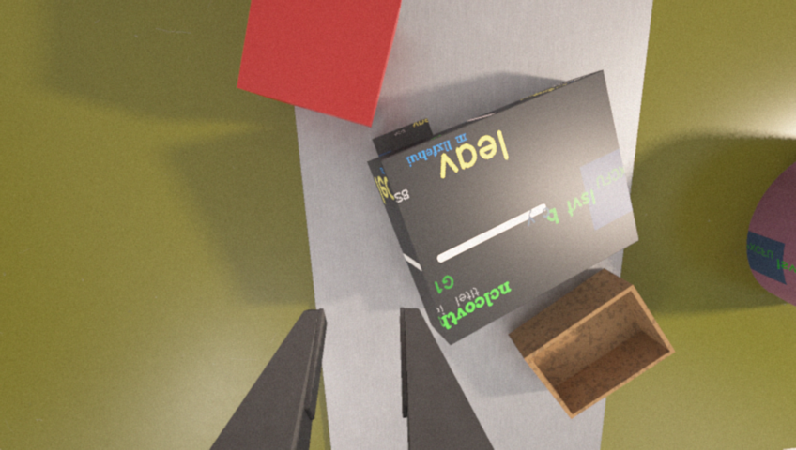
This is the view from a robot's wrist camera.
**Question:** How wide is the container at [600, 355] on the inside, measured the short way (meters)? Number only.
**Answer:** 0.05

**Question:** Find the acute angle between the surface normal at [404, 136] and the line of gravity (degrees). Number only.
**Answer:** 0

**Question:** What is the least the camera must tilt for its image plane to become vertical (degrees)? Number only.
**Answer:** 75

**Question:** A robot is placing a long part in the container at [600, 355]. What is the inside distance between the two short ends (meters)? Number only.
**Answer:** 0.07

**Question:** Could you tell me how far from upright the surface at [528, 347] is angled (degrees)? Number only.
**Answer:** 0

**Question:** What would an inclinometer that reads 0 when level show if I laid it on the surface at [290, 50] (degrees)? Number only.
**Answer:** 0

